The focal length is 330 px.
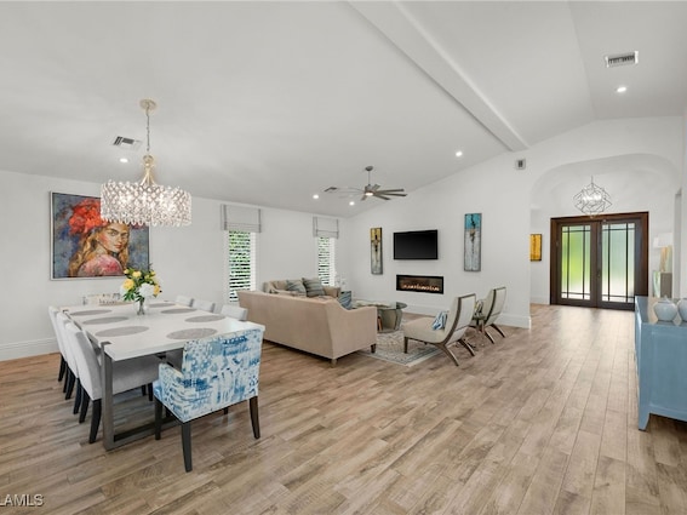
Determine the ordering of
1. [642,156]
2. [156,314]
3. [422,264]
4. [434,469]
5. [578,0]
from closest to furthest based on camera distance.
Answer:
[434,469] < [578,0] < [156,314] < [642,156] < [422,264]

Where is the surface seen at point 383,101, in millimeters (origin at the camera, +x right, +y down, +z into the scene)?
(515, -1999, 4255)

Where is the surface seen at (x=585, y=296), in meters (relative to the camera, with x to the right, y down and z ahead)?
(6.51, 1.04, 8.86)

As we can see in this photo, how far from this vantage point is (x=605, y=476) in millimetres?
2133

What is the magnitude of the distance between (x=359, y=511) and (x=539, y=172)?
6.31 metres

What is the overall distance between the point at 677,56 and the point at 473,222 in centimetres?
397

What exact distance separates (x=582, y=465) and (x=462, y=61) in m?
3.75

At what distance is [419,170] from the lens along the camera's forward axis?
271 inches

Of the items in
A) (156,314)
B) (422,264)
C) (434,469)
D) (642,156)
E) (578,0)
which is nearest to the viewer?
(434,469)

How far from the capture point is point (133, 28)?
2.66 meters

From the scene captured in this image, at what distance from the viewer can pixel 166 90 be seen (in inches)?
135

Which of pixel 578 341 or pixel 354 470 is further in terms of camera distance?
pixel 578 341

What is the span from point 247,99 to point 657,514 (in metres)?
4.71

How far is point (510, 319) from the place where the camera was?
6.56 metres

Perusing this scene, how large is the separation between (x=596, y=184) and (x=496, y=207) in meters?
3.32

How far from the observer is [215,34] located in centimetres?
283

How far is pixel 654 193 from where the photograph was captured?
7706mm

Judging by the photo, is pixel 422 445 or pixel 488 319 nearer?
pixel 422 445

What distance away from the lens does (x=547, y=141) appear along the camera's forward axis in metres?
6.04

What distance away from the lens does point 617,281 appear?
841 centimetres

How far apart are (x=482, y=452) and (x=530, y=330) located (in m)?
4.59

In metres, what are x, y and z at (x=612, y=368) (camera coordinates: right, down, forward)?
(3.37, 1.39, 4.12)

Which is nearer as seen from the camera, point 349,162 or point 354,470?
point 354,470
